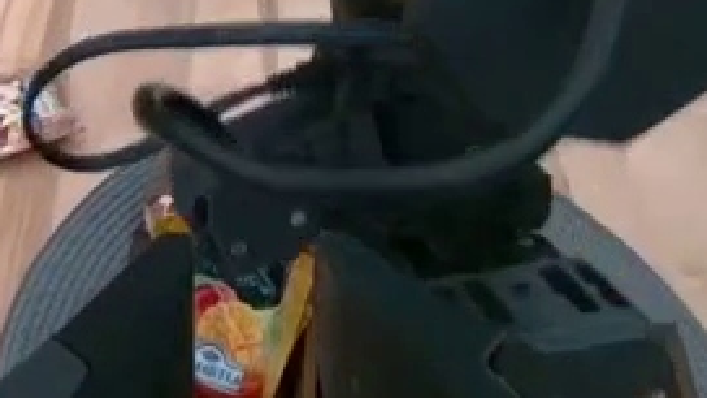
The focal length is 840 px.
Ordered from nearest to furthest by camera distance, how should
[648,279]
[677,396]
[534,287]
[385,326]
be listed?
[385,326] < [534,287] < [677,396] < [648,279]

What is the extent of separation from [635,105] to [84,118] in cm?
34.8

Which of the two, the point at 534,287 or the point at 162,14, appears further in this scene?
the point at 162,14

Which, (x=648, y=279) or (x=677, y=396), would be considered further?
(x=648, y=279)

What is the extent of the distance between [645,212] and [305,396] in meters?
0.28

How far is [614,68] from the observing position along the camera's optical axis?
0.580 ft

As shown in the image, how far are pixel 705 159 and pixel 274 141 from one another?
415 mm

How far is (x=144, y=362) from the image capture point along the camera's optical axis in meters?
0.07

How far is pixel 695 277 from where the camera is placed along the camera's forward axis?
1.709 ft

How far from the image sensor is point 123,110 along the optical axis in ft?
1.55

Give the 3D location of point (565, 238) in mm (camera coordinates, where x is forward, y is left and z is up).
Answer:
(507, -115, -20)

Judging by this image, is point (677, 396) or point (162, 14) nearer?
point (677, 396)

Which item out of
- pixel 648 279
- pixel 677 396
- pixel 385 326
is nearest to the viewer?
pixel 385 326

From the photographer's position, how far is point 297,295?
14.23 inches

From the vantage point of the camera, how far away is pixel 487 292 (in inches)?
8.81

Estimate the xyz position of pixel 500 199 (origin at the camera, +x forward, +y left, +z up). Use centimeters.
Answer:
(26.2, -4.1, 0.1)

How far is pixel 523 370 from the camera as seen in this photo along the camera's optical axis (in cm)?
7.3

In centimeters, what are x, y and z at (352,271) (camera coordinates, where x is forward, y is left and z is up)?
(9.3, 0.1, -0.8)

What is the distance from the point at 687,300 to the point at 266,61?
0.27 meters

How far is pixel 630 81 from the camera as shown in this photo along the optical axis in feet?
0.59

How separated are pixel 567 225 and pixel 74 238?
0.28m

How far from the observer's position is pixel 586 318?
0.713 ft
